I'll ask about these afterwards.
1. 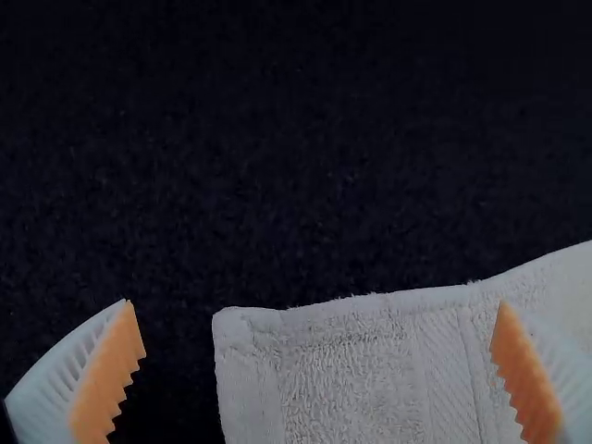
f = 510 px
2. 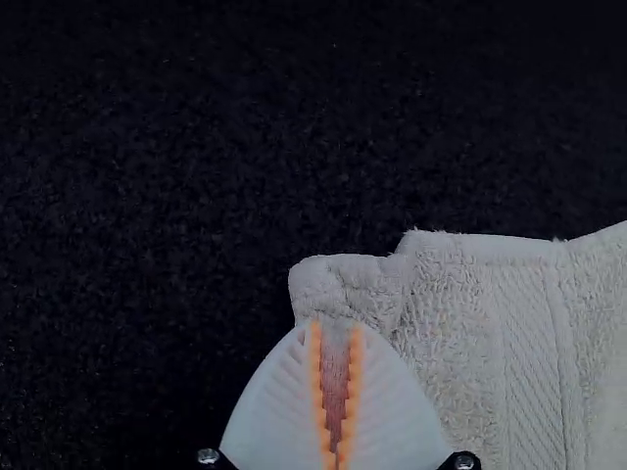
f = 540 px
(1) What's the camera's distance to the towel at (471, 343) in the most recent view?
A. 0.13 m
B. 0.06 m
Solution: A. 0.13 m
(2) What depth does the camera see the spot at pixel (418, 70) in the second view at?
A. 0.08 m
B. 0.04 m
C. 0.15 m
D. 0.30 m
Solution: C. 0.15 m
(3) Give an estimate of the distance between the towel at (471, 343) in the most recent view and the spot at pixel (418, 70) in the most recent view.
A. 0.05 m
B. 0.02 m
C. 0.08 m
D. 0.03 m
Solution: C. 0.08 m
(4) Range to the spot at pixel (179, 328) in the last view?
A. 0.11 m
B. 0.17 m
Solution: A. 0.11 m
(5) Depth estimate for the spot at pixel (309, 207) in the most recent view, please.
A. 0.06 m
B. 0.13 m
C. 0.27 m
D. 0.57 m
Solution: B. 0.13 m
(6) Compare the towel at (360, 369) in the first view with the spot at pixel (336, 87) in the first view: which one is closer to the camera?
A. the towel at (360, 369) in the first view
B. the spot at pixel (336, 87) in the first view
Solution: A. the towel at (360, 369) in the first view
